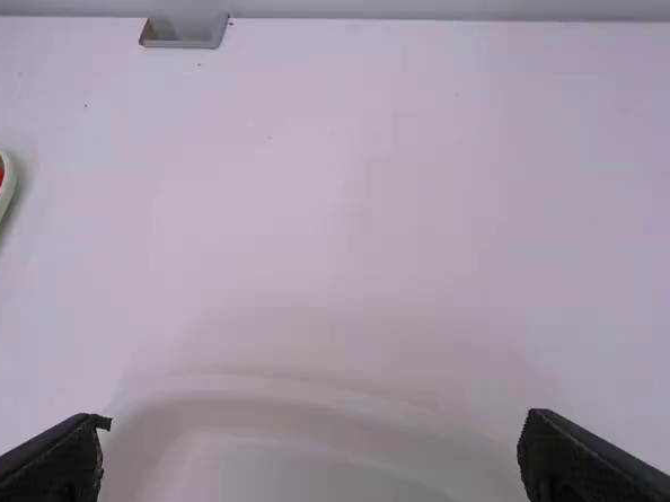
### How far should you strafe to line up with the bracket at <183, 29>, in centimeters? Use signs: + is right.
-10.1

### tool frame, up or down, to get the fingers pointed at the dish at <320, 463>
down

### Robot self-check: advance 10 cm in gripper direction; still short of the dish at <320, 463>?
no

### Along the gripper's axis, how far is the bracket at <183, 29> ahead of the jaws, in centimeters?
31.9

